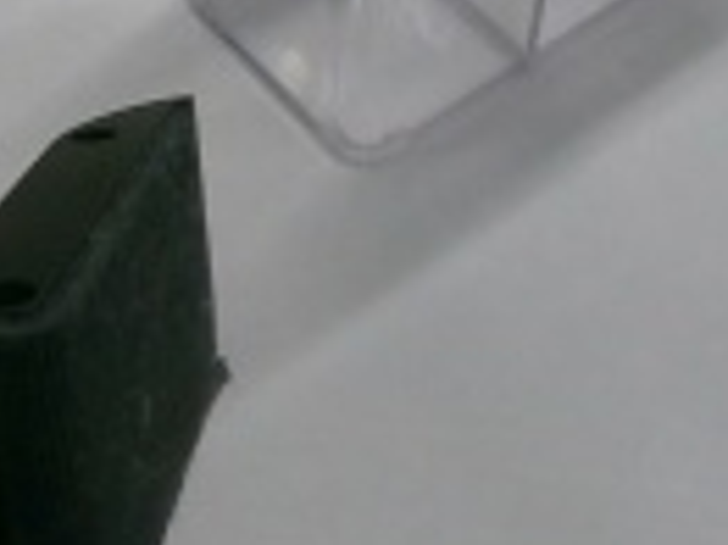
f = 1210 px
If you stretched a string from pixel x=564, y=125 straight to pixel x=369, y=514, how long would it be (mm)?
87
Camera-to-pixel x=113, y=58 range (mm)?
237
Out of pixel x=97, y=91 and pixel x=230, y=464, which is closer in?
pixel x=230, y=464
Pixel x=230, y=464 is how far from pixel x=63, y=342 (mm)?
117
